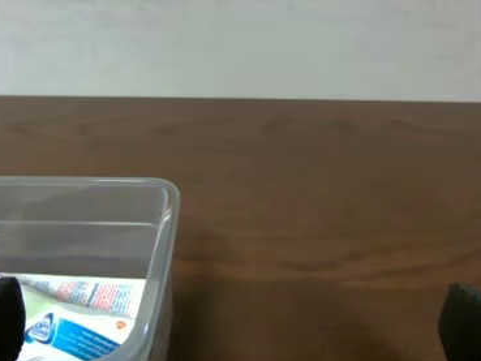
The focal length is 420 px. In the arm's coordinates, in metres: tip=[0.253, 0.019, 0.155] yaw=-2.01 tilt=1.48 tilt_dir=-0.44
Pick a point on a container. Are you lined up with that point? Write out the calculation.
Container: pixel (42, 226)
Spot straight below the gripper: below the image
Error right in the image ≈ -0.135 m
Error up in the image ≈ 0.163 m
Image right, in the arm's axes = (cos(yaw), sin(yaw)) = (cos(-2.01), sin(-2.01)) = (-0.425, -0.905)
Image up, in the arm's axes = (-sin(yaw), cos(yaw)) = (0.905, -0.425)
Move = error right × image right + error up × image up = -0.135 × (-0.425, -0.905) + 0.163 × (0.905, -0.425) = (0.205, 0.053) m
New position = tip + move = (0.253, 0.019) + (0.205, 0.053) = (0.458, 0.072) m
Distance to move = √(0.205² + 0.053²) = 0.212 m
Lined up (within 0.02 m)? 0.212 ≥ 0.02, so no
